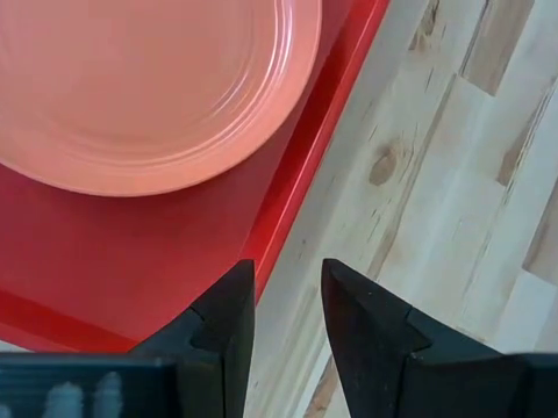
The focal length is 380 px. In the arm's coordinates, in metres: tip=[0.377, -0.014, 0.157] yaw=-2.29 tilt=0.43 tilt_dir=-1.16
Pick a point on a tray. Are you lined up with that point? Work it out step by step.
Tray: at (61, 271)
Where the gripper would land: (230, 247)
Error right in the image ≈ -0.114 m
Error up in the image ≈ -0.013 m
Image right, in the arm's axes = (cos(yaw), sin(yaw)) = (cos(-2.29), sin(-2.29)) = (-0.659, -0.752)
Image up, in the arm's axes = (-sin(yaw), cos(yaw)) = (0.752, -0.659)
Move = error right × image right + error up × image up = -0.114 × (-0.659, -0.752) + (-0.013) × (0.752, -0.659) = (0.065, 0.094) m
Goal = tip + move = (0.377, -0.014) + (0.065, 0.094) = (0.442, 0.080) m
Length of the move = √(0.065² + 0.094²) = 0.114 m
Lined up (within 0.02 m)? 0.114 ≥ 0.02, so no
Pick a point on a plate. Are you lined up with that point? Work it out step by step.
Plate: at (120, 94)
Where the gripper would land: (230, 247)
Error right in the image ≈ -0.076 m
Error up in the image ≈ 0.106 m
Image right, in the arm's axes = (cos(yaw), sin(yaw)) = (cos(-2.29), sin(-2.29)) = (-0.659, -0.752)
Image up, in the arm's axes = (-sin(yaw), cos(yaw)) = (0.752, -0.659)
Move = error right × image right + error up × image up = -0.076 × (-0.659, -0.752) + 0.106 × (0.752, -0.659) = (0.130, -0.013) m
Goal = tip + move = (0.377, -0.014) + (0.130, -0.013) = (0.507, -0.027) m
Length of the move = √(0.130² + (-0.013)²) = 0.131 m
Lined up (within 0.02 m)? 0.131 ≥ 0.02, so no
